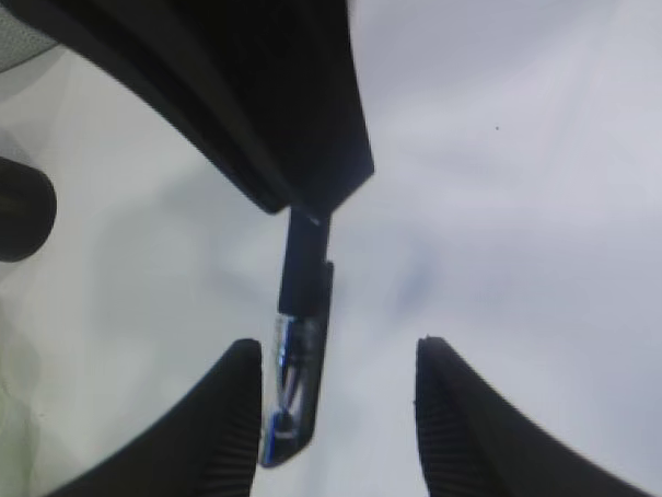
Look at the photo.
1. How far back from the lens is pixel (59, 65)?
17.7 inches
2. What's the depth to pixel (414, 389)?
12.0 inches
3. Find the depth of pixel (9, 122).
18.1 inches
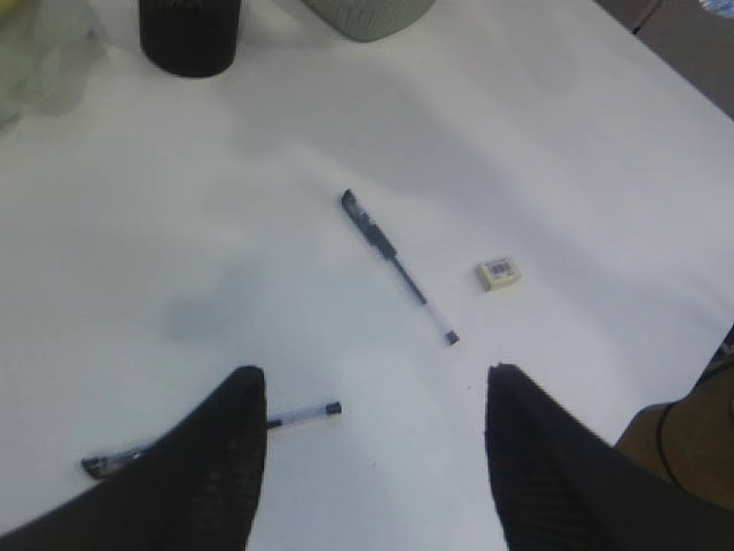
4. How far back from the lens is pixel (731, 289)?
21.3 inches
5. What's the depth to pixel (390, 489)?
14.0 inches
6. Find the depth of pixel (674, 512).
2.7 inches
